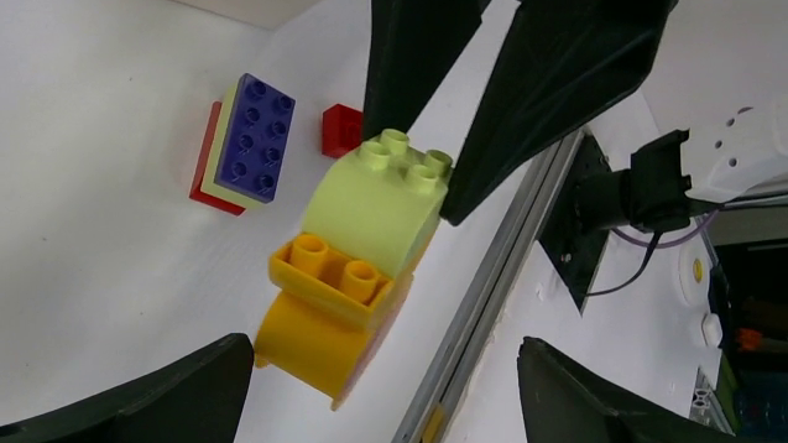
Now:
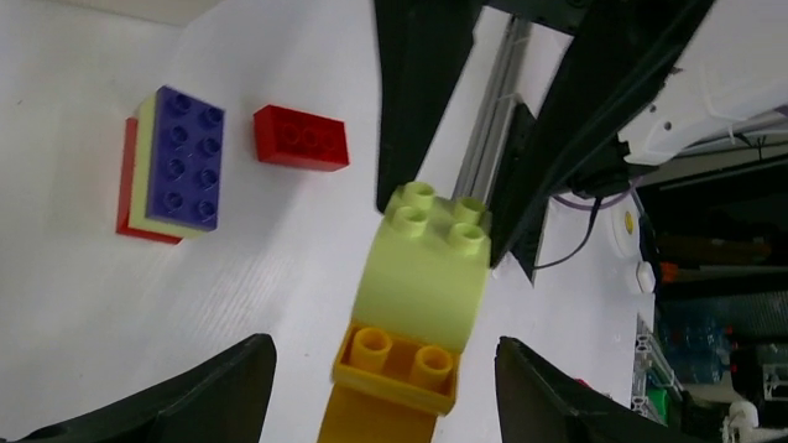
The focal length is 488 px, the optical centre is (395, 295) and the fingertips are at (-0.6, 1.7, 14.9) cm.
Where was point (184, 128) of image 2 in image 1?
[258, 110]
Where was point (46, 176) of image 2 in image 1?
[141, 141]
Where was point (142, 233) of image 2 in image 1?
[211, 199]
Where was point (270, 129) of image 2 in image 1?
[336, 126]
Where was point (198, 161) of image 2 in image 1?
[266, 140]
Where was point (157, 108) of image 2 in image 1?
[238, 90]
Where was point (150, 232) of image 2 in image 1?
[217, 198]
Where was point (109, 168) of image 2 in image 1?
[192, 142]
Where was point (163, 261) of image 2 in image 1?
[225, 228]
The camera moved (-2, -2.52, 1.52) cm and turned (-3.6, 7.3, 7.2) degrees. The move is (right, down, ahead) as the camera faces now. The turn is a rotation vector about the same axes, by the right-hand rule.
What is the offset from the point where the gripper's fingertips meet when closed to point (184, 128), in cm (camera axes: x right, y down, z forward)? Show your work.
In image 1: (258, 110)
Lens distortion: small
With the camera's turn undone = (258, 110) rotated by (3.6, -7.3, -7.2) degrees = (157, 88)
Parallax in y = 88 - 128 = -40 px
Pixels from centre = 88 - 295 = -207 px
Depth = (focal length * move down - pixels from centre * move ahead) / parallax = (488 * (-2.52) - (-207) * 1.52) / (-40) = (-1229.76 - (-314.64)) / (-40) = -915.12 / (-40) = 22.9 cm
Right of the camera = (x - centre x) * depth / focal length = (184 - 395) * 22.9 / 488 = -9.9 cm
Down from the camera = (y - centre y) * depth / focal length = (128 - 295) * 22.9 / 488 = -7.8 cm
From the fingertips = (right, down, depth) - fingertips = (-9.9, -7.8, 22.9) - (-0.6, 1.7, 14.9) = (-9.3, -9.5, 8.0) cm
Is that point where the fingertips would close? no
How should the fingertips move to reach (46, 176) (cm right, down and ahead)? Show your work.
In image 1: (141, 141)
Lens distortion: small
With the camera's turn undone = (141, 141) rotated by (3.6, -7.3, -7.2) degrees = (27, 133)
Parallax in y = 133 - 176 = -43 px
Pixels from centre = 133 - 295 = -162 px
Depth = (focal length * move down - pixels from centre * move ahead) / parallax = (488 * (-2.52) - (-162) * 1.52) / (-43) = (-1229.76 - (-246.24)) / (-43) = -983.52 / (-43) = 22.9 cm
Right of the camera: about -16.7 cm
Down from the camera: about -5.7 cm
From the fingertips = (right, down, depth) - fingertips = (-16.7, -5.7, 22.9) - (-0.6, 1.7, 14.9) = (-16.1, -7.4, 8.0) cm
Is that point where the fingertips would close? no
